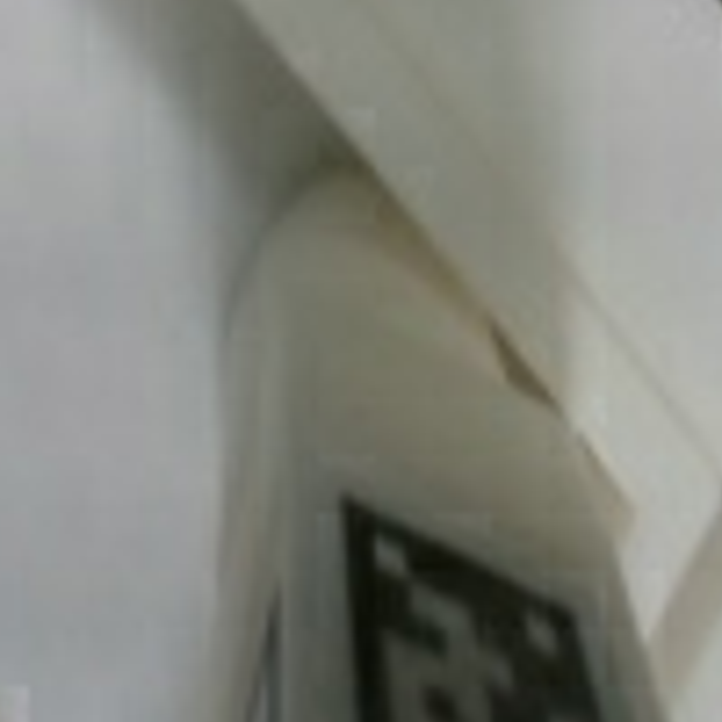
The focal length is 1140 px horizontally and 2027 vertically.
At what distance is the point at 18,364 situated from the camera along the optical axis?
139 mm

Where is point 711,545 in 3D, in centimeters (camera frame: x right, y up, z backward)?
(3.7, -1.1, -12.1)

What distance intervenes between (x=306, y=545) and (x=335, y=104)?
0.124 feet

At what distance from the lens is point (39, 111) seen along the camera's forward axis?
132 mm

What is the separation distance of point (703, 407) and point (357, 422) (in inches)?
1.66

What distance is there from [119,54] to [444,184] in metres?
0.04

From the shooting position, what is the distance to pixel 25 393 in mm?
140

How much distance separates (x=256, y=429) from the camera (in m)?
0.11

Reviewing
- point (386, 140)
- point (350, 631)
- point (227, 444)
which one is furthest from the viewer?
point (227, 444)

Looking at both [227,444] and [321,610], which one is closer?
[321,610]

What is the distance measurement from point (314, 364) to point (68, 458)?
0.05 meters

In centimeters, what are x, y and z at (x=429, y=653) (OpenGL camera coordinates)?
(0.4, -1.0, -6.9)

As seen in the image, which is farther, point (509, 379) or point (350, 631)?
point (509, 379)

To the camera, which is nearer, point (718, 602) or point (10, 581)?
point (718, 602)

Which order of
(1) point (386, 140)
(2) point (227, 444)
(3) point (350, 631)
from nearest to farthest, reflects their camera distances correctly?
(3) point (350, 631)
(1) point (386, 140)
(2) point (227, 444)

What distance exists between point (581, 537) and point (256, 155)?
0.06 m

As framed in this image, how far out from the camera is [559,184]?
0.11 metres

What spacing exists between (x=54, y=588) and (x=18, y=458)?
0.035 ft

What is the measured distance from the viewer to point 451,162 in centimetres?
10.9

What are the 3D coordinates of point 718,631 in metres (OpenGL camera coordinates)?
(0.038, -0.016, -0.123)

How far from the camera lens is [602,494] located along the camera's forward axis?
0.12 m

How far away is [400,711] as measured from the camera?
65 millimetres

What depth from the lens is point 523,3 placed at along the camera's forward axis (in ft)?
0.35
